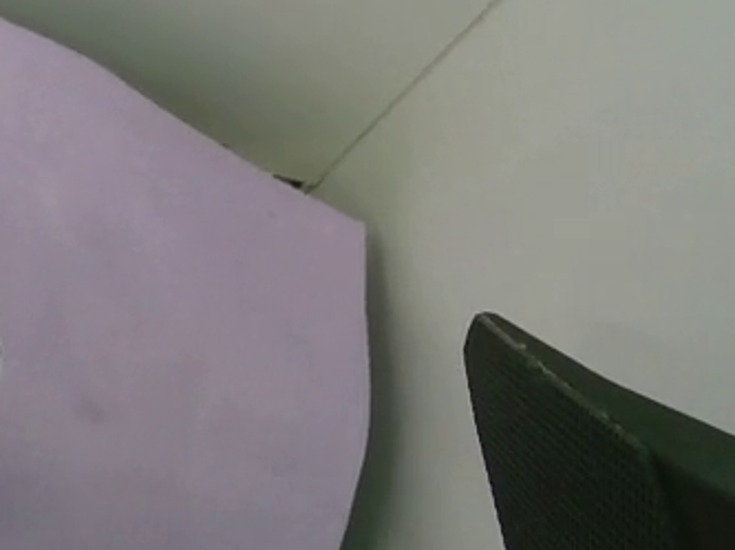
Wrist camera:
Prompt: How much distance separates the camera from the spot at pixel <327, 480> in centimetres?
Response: 28.3 centimetres

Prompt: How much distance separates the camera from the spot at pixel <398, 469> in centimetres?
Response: 30.0 centimetres

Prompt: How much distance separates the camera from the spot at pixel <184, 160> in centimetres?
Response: 29.0 centimetres

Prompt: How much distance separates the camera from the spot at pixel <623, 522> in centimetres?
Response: 9.7 centimetres

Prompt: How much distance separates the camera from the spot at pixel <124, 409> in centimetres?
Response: 25.1 centimetres

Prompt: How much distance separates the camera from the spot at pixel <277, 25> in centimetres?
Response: 30.7 centimetres

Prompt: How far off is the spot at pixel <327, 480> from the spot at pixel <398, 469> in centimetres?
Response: 2.8 centimetres

